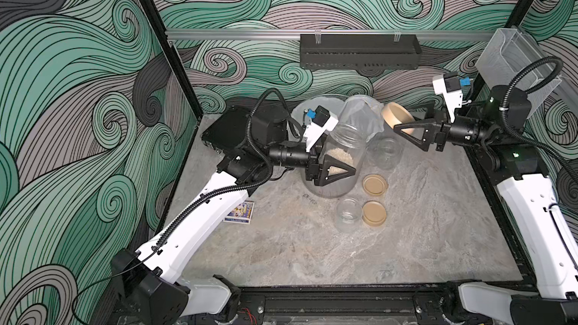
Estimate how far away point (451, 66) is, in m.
1.094
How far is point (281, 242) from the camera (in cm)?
87.4
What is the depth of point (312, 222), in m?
0.917
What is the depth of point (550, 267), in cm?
39.8
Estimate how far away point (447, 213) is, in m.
0.933
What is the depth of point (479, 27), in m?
0.967
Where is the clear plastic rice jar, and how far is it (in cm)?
(388, 153), 99.5 cm
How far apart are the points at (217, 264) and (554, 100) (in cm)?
110.4
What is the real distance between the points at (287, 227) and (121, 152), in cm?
54.1
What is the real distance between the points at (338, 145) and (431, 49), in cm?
65.4
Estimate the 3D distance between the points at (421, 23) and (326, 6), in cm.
33.7
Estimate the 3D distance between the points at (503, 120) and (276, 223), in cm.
71.4
